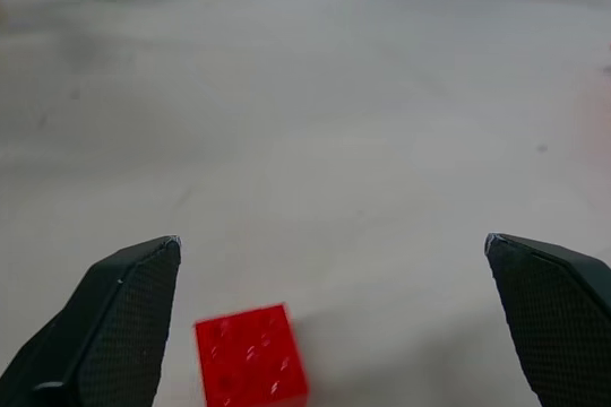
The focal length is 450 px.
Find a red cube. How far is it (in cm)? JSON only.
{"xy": [250, 371], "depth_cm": 12.7}
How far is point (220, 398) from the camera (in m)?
0.122
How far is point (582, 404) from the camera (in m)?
0.069
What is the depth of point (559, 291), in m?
0.075
